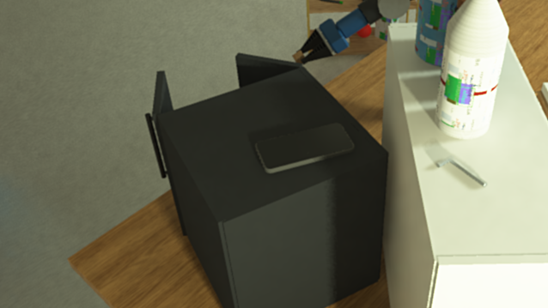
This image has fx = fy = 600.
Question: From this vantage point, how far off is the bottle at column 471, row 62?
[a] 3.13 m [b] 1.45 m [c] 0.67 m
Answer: [c] 0.67 m

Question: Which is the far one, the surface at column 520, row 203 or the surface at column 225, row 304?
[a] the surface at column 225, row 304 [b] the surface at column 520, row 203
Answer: [a] the surface at column 225, row 304

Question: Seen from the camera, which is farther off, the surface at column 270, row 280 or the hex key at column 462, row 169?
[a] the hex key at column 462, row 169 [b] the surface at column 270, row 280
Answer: [b] the surface at column 270, row 280

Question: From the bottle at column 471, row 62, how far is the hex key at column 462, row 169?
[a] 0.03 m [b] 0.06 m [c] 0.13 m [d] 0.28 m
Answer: [c] 0.13 m

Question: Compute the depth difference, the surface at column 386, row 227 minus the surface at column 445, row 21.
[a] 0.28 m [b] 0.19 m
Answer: [a] 0.28 m

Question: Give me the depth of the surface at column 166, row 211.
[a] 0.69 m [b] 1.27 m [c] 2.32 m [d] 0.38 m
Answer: [b] 1.27 m

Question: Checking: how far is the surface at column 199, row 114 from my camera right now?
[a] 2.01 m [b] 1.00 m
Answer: [b] 1.00 m

